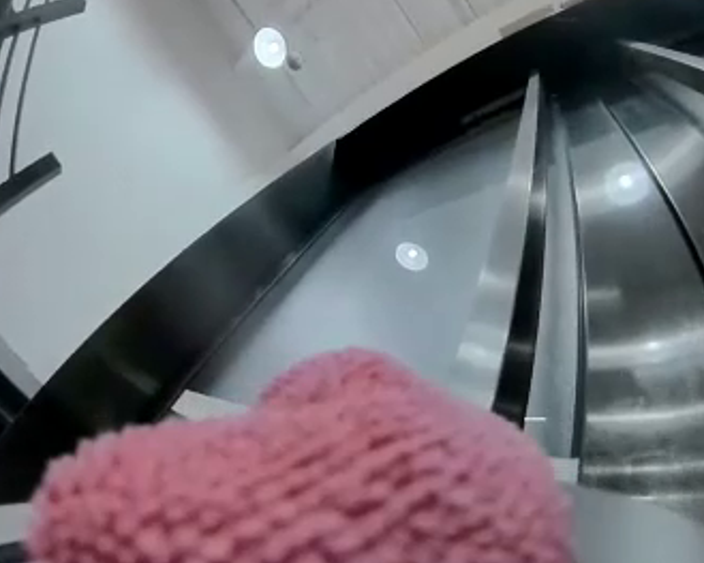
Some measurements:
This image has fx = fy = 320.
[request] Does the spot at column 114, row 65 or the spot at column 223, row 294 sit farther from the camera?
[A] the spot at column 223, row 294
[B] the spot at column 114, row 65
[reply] B
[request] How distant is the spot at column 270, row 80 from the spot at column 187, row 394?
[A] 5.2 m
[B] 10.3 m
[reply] A
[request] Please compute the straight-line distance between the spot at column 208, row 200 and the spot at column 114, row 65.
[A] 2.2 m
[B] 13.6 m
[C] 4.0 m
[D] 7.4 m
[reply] A
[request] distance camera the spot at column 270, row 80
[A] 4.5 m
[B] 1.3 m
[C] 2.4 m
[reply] A
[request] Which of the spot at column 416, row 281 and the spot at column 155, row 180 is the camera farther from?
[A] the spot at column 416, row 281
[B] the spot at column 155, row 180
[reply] B
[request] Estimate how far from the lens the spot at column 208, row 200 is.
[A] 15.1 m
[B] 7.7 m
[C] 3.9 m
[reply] C
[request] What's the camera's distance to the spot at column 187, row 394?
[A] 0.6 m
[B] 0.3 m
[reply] A
